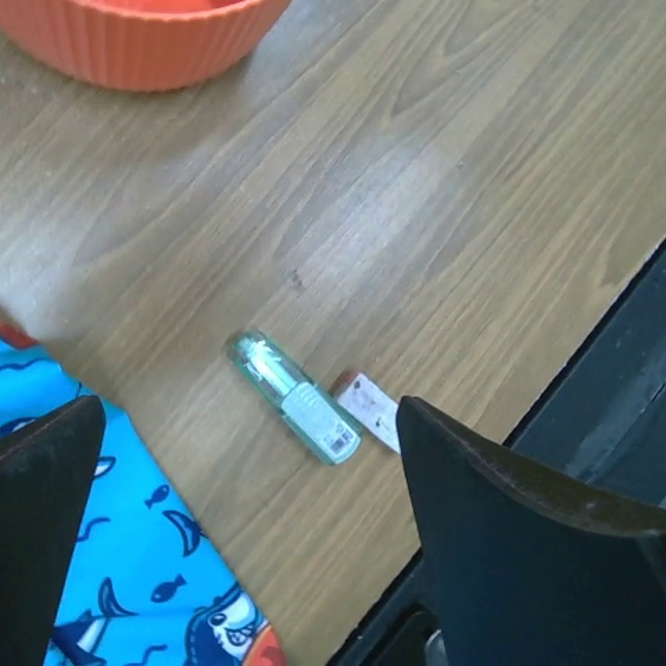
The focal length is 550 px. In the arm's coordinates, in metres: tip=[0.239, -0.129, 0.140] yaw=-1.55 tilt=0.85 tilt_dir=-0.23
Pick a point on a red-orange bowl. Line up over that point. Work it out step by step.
Red-orange bowl: at (126, 45)
Where the gripper would land: (190, 363)
Offset right in the picture ≈ -0.031 m
Offset up in the picture ≈ 0.114 m
Picture right, in the arm's axes = (cos(yaw), sin(yaw)) = (cos(-1.55), sin(-1.55)) = (0.021, -1.000)
Picture up, in the arm's axes = (-sin(yaw), cos(yaw)) = (1.000, 0.021)
Move = offset right * picture right + offset up * picture up = -0.031 * (0.021, -1.000) + 0.114 * (1.000, 0.021) = (0.113, 0.033) m
New position = tip + move = (0.239, -0.129) + (0.113, 0.033) = (0.352, -0.096) m
Distance to move = sqrt(0.113^2 + 0.033^2) = 0.118 m
Already lined up (within 0.02 m)? 0.118 >= 0.02, so no
